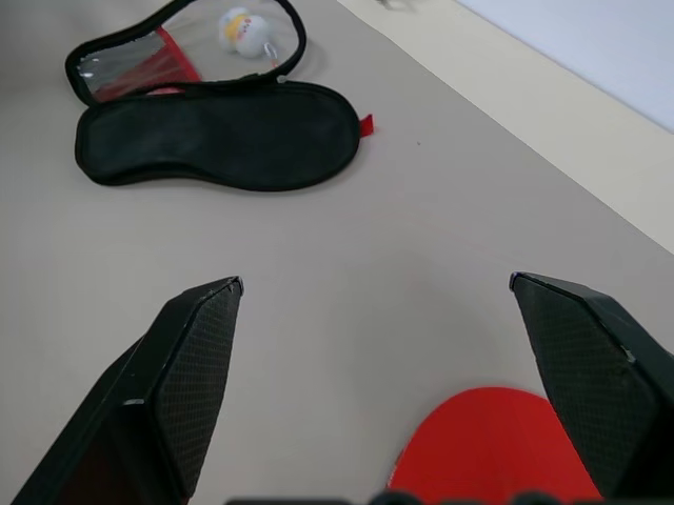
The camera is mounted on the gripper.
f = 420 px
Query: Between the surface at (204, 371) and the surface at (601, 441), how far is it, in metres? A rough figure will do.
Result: Around 0.07 metres.
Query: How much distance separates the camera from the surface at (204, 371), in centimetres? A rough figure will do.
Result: Around 8 centimetres.
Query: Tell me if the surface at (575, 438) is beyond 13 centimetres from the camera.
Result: No.
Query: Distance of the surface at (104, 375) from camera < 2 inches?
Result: No.
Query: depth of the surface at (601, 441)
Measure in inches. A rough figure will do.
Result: Around 3 inches.
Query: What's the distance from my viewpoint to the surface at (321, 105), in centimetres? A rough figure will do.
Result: Around 43 centimetres.
